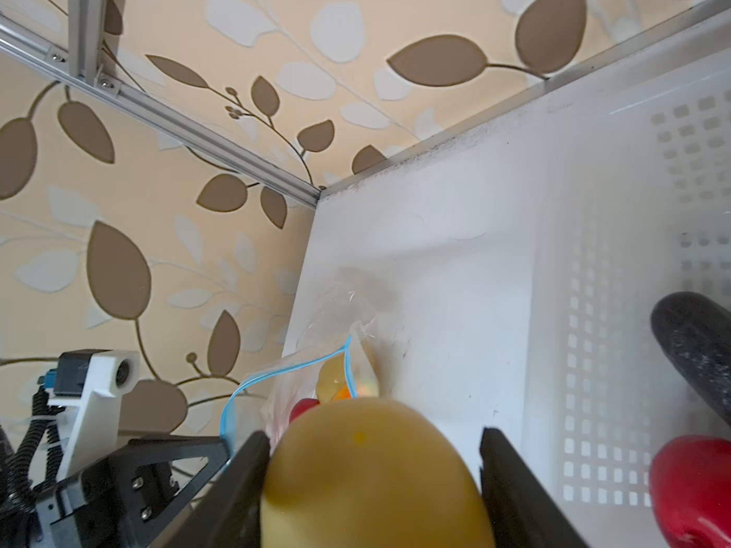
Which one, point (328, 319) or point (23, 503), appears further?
point (328, 319)

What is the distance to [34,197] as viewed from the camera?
521 mm

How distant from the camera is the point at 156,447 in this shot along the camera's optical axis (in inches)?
11.14

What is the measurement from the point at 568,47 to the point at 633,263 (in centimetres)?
24.8

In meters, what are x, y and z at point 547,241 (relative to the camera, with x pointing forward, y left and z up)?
(0.212, -0.112, 0.019)

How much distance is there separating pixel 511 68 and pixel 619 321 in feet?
0.99

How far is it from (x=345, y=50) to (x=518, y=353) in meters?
0.37

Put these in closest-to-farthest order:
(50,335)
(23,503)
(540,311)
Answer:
(540,311), (23,503), (50,335)

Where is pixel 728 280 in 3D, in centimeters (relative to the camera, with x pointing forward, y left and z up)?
(21.6, -23.0, -0.3)

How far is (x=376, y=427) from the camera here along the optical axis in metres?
0.08

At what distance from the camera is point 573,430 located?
0.19 meters

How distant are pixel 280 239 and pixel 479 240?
0.49 m

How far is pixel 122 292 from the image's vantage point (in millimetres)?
581

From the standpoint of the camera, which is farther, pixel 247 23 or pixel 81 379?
pixel 247 23

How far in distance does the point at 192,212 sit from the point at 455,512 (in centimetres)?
68.7

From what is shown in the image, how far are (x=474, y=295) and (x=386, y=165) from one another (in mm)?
313

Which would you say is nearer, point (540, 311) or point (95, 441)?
point (540, 311)

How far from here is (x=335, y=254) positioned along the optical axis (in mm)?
619

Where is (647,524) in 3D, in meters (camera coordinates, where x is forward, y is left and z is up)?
(0.198, -0.156, -0.130)

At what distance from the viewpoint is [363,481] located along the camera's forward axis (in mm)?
73

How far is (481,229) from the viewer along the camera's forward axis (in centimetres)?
38.5

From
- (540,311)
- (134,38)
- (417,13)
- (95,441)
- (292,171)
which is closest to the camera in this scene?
(540,311)

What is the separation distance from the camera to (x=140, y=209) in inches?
23.70
